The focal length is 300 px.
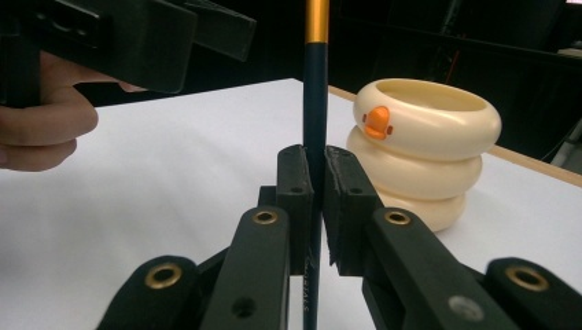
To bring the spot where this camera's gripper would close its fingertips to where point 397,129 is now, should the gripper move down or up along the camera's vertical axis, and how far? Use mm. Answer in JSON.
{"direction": "up", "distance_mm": 29}

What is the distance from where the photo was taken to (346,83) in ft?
4.93

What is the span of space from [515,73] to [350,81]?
0.74m

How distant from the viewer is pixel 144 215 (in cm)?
22.7

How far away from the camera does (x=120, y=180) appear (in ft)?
0.86

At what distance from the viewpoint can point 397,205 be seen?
21.4 cm

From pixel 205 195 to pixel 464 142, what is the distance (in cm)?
19.9

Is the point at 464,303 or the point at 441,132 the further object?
the point at 441,132

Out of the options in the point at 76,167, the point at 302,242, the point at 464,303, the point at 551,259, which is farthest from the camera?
the point at 76,167

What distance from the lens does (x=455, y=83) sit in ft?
5.68

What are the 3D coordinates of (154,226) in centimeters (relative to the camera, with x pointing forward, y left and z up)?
(21.8, 10.0, -4.5)

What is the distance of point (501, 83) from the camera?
1428 millimetres

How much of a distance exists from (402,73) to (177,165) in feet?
5.01

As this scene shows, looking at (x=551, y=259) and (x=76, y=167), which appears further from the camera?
(x=76, y=167)

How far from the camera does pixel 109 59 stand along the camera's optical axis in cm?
7.5

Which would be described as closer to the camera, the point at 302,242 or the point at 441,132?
the point at 302,242

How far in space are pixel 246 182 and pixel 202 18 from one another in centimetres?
14.8

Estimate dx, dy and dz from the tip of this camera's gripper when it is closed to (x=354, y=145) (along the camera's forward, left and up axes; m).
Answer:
(0.119, -0.041, 0.022)

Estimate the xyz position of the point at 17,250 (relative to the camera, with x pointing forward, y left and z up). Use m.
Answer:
(0.189, 0.175, -0.055)

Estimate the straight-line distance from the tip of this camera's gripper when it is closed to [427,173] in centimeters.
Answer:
11.9

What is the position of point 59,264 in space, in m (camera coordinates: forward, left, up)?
(0.183, 0.143, -0.062)

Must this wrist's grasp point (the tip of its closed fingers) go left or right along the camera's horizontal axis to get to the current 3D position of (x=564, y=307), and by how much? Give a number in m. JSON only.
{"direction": "right", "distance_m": 0.034}

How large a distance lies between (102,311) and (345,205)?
0.528ft

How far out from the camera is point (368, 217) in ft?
0.24

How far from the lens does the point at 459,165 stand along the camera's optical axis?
0.663ft

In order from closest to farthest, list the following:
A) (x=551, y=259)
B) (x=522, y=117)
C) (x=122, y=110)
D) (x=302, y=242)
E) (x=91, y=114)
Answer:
(x=302, y=242)
(x=91, y=114)
(x=551, y=259)
(x=122, y=110)
(x=522, y=117)

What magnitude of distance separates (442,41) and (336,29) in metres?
0.54
